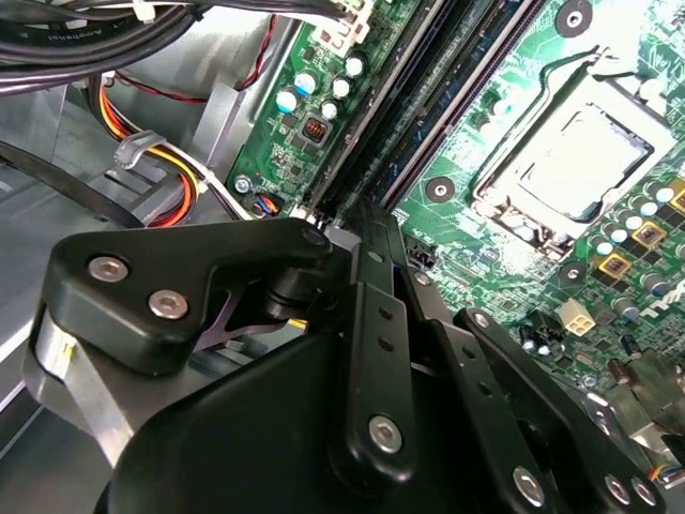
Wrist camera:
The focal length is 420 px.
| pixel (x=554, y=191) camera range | 6.7 in. |
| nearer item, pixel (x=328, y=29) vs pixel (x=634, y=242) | Pixel (x=328, y=29). |
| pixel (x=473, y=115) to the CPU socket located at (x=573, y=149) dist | 1.6 in. |
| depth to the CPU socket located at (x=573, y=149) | 6.4 in. |
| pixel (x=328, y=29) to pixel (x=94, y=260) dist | 3.7 in. |
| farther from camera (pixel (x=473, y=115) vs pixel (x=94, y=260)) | Pixel (x=473, y=115). |
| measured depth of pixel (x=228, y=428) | 2.4 in. |
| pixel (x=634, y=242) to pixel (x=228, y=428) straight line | 7.6 in. |
